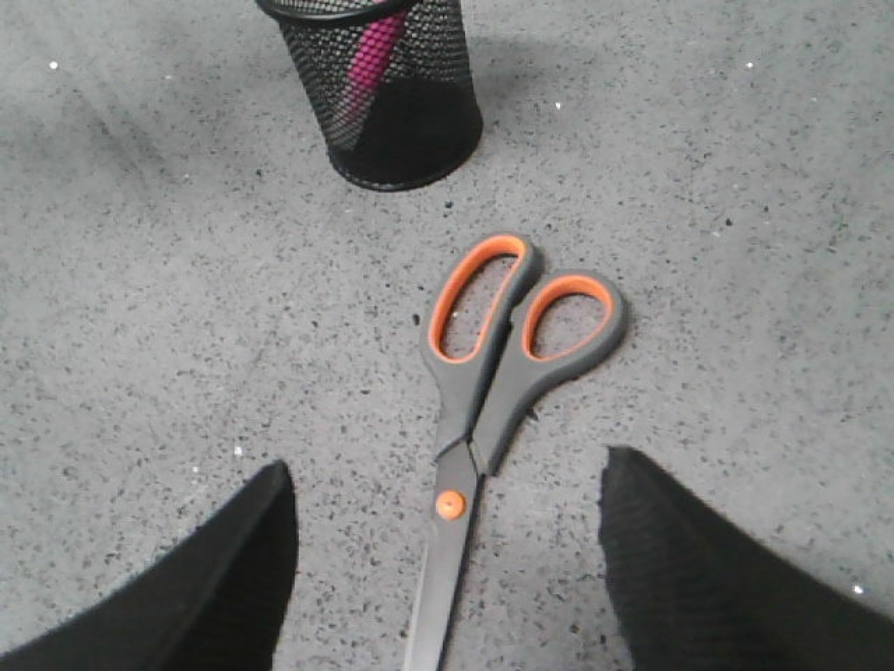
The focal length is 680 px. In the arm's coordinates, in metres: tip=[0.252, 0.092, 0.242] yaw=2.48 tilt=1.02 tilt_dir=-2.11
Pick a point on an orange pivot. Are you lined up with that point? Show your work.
Orange pivot: at (451, 502)
Where the gripper would land, going straight down: (537, 655)
Error right in the picture: about -0.024 m
Error up in the picture: about 0.047 m
Picture right, in the arm's axes = (cos(yaw), sin(yaw)) = (cos(2.48), sin(2.48)) = (-0.789, 0.614)
Picture up, in the arm's axes = (-sin(yaw), cos(yaw)) = (-0.614, -0.789)
Move = error right * picture right + error up * picture up = -0.024 * (-0.789, 0.614) + 0.047 * (-0.614, -0.789) = (-0.010, -0.052) m
New position = tip + move = (0.252, 0.092) + (-0.010, -0.052) = (0.242, 0.040) m
Length of the move = sqrt((-0.010)^2 + (-0.052)^2) = 0.053 m
Lined up (within 0.02 m)? 0.053 >= 0.02, so no
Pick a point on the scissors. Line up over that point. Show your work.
Scissors: at (489, 385)
Where the gripper would land, going straight down: (537, 655)
Error right in the picture: about -0.008 m
Error up in the picture: about 0.093 m
Picture right, in the arm's axes = (cos(yaw), sin(yaw)) = (cos(2.48), sin(2.48)) = (-0.789, 0.614)
Picture up, in the arm's axes = (-sin(yaw), cos(yaw)) = (-0.614, -0.789)
Move = error right * picture right + error up * picture up = -0.008 * (-0.789, 0.614) + 0.093 * (-0.614, -0.789) = (-0.051, -0.078) m
New position = tip + move = (0.252, 0.092) + (-0.051, -0.078) = (0.201, 0.014) m
Length of the move = sqrt((-0.051)^2 + (-0.078)^2) = 0.093 m
Lined up already (within 0.02 m)? 0.093 >= 0.02, so no
